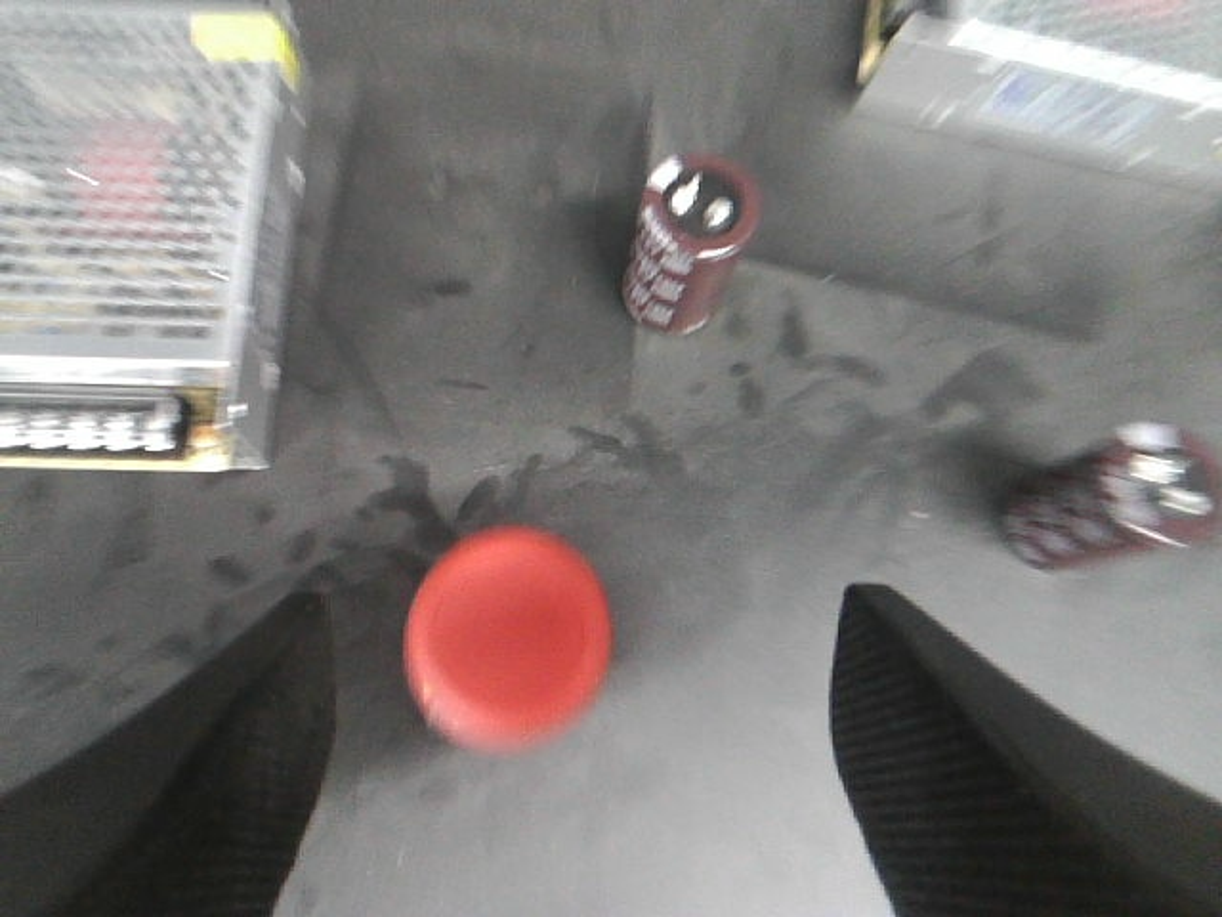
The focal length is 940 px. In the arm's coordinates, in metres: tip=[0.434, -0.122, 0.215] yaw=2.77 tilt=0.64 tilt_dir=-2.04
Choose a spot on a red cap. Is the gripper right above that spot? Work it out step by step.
Red cap: pixel (510, 637)
Where the gripper would land: (560, 654)
Error right in the image ≈ -0.010 m
Error up in the image ≈ 0.004 m
Image right, in the arm's axes = (cos(yaw), sin(yaw)) = (cos(2.77), sin(2.77)) = (-0.932, 0.363)
Image up, in the arm's axes = (-sin(yaw), cos(yaw)) = (-0.363, -0.932)
Move = error right × image right + error up × image up = -0.010 × (-0.932, 0.363) + 0.004 × (-0.363, -0.932) = (0.008, -0.007) m
Target = tip + move = (0.434, -0.122) + (0.008, -0.007) = (0.442, -0.129) m
Length of the move = √(0.008² + (-0.007)²) = 0.011 m
Lined up (within 0.02 m)? 0.011 < 0.02, so yes
